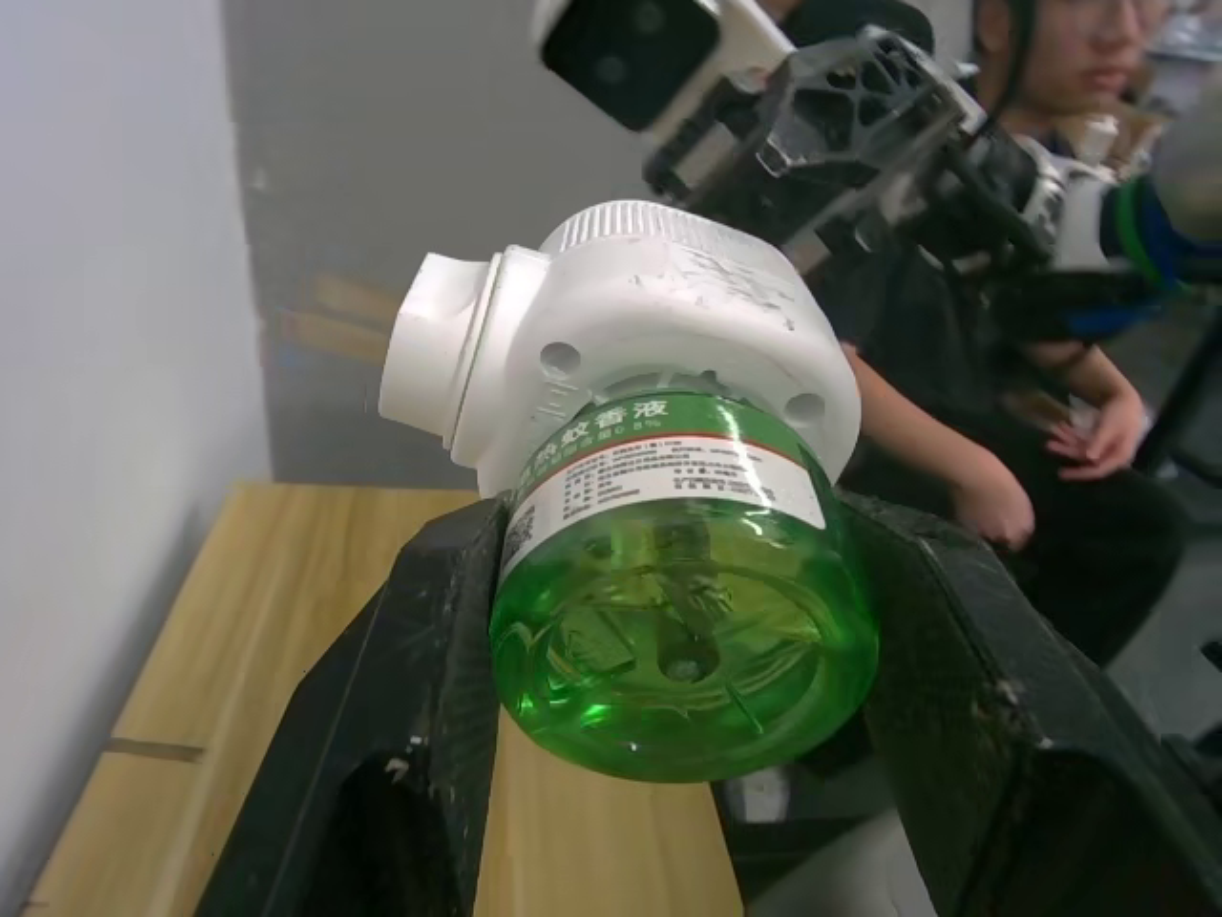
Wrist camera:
To grasp the green liquid bottle, what opening width is needed (cm)? The green liquid bottle: about 3.8 cm.
Depth-wise, the green liquid bottle or the seated person: which comes first? That would be the green liquid bottle.
